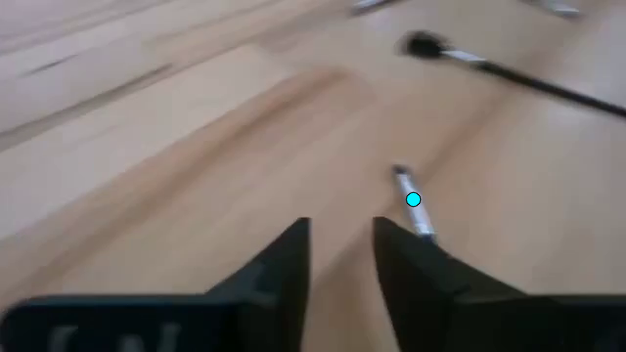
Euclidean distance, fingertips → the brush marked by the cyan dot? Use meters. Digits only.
0.056

